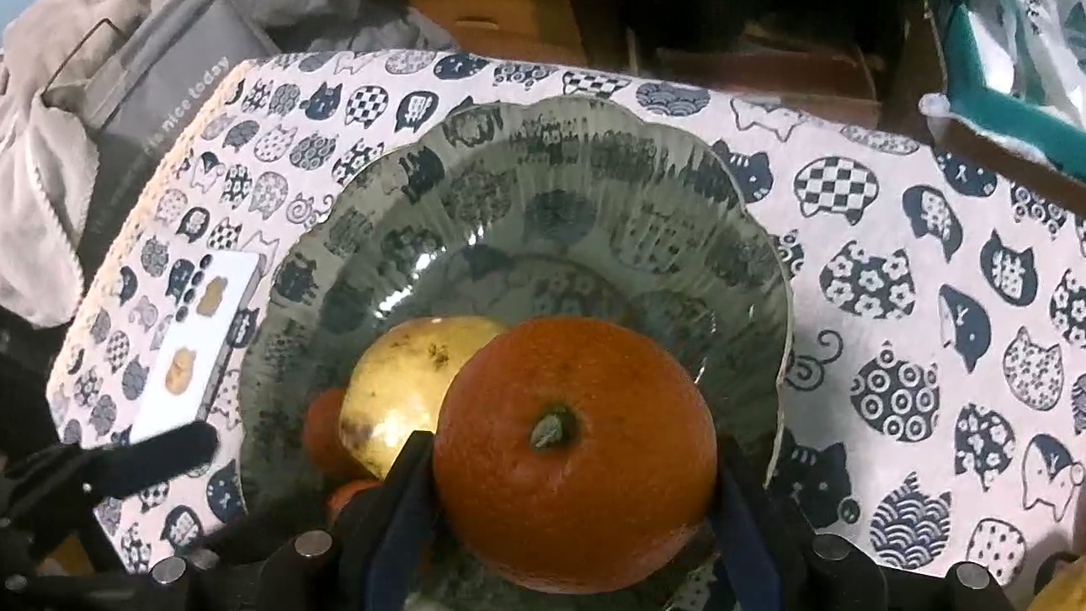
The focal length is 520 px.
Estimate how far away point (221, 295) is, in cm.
30.1
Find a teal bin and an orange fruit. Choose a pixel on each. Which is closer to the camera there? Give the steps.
Teal bin: at (982, 105), depth ≈ 26.2 cm
Orange fruit: at (576, 451), depth ≈ 9.1 cm
Depths: 9.1 < 26.2
Closer to the camera: orange fruit
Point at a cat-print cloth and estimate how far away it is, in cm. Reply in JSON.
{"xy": [987, 352], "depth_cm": 17.4}
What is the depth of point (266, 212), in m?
0.33
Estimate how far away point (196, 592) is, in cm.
6.0
